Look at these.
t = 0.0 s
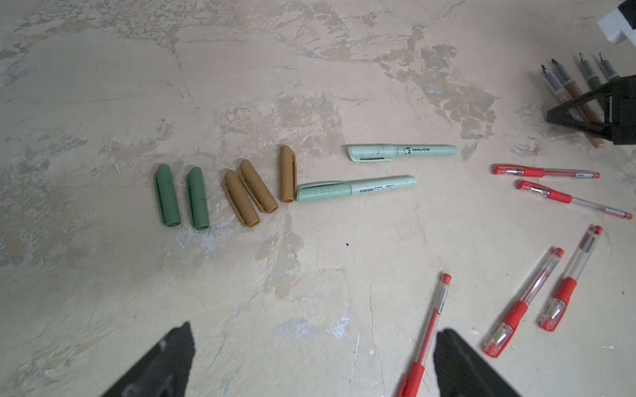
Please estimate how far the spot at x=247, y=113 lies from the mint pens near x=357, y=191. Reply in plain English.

15 centimeters

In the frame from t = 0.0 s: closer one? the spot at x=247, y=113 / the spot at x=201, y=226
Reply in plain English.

Should be the spot at x=201, y=226.

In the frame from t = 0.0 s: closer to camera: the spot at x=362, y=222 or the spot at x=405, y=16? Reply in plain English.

The spot at x=362, y=222 is the nearer one.

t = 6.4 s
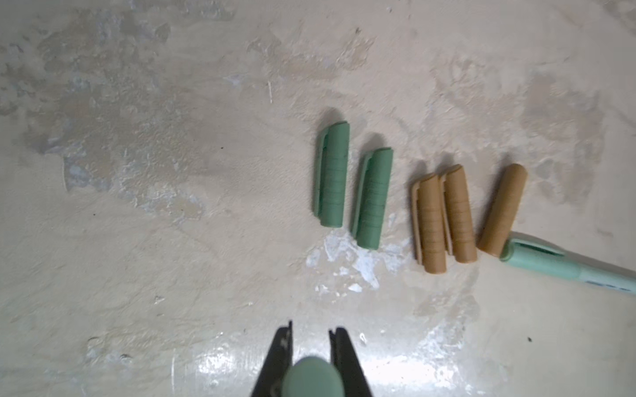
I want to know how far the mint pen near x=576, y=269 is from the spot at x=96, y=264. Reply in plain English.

Roughly 30 centimeters in a straight line.

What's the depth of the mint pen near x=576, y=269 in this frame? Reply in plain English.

Around 21 centimeters.

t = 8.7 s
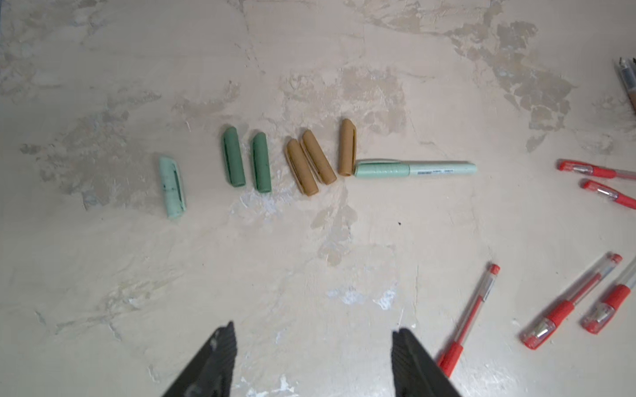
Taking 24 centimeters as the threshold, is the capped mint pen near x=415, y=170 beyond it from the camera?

yes

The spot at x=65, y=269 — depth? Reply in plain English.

About 27 centimeters.

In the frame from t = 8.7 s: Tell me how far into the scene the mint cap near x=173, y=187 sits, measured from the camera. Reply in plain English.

28 centimeters from the camera.

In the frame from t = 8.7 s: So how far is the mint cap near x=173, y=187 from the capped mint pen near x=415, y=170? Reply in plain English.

Looks like 24 centimeters.

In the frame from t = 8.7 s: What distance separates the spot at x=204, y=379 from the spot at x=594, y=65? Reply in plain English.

~54 centimeters

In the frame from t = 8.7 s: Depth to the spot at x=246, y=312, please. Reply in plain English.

That's 28 centimeters.

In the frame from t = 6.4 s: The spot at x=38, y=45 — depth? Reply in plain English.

I'd estimate 15 centimeters.

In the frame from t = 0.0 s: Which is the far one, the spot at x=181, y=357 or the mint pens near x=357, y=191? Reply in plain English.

Probably the mint pens near x=357, y=191.

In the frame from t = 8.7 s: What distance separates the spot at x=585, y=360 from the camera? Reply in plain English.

Estimated at 32 centimeters.

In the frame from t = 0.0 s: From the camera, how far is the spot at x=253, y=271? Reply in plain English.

Around 29 centimeters.

